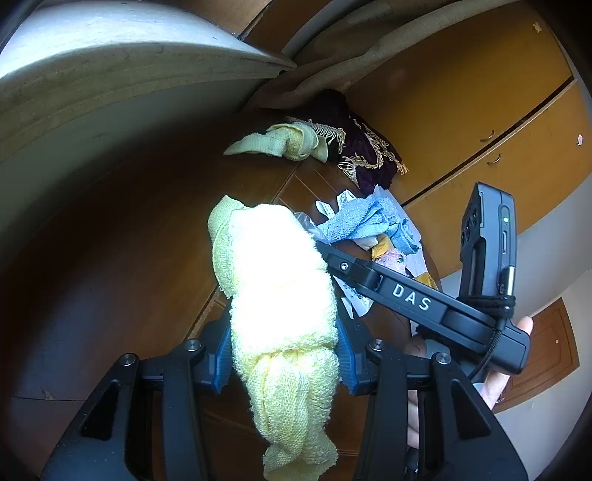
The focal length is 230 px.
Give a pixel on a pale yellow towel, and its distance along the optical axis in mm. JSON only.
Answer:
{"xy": [281, 296], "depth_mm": 92}

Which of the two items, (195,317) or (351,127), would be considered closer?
(195,317)

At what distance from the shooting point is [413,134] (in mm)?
536

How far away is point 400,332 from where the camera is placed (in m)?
0.275

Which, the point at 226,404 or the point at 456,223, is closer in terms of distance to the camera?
the point at 226,404

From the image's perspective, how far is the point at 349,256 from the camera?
0.496 feet

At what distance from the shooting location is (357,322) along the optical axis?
0.092 metres

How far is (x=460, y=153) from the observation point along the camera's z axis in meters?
0.508

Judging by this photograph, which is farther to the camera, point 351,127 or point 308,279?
point 351,127

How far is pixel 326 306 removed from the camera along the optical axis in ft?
0.303

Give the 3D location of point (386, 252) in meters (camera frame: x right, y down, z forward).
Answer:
(0.133, 0.013, 0.278)

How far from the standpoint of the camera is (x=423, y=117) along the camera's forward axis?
1.616 feet

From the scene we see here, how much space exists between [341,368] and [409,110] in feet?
2.229

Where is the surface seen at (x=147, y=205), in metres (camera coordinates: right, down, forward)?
(-0.086, -0.023, 0.123)

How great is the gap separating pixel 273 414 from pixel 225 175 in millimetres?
174

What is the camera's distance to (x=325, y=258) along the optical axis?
0.156m

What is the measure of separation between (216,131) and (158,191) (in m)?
0.107

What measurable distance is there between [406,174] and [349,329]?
688 millimetres
